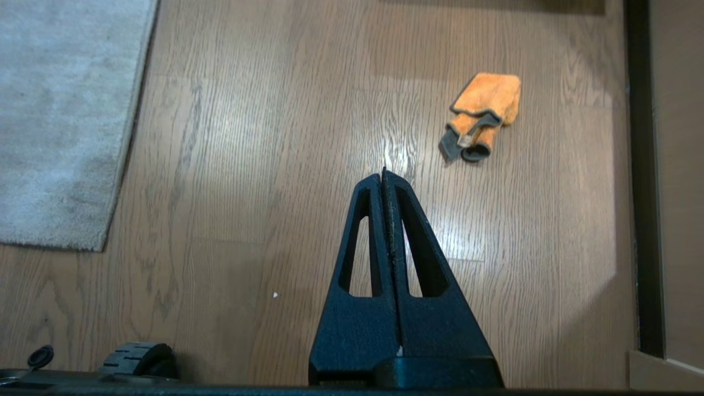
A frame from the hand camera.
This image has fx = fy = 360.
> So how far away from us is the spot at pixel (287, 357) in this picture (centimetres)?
Maybe 56.8 centimetres.
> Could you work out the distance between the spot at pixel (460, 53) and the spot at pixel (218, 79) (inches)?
Around 18.0 inches.
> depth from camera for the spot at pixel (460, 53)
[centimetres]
It's 65.3 centimetres away.
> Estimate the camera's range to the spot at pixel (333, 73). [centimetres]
I'd say 64.9 centimetres.
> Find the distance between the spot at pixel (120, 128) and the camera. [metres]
Estimated at 0.632 metres.
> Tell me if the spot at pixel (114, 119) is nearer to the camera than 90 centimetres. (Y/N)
Y
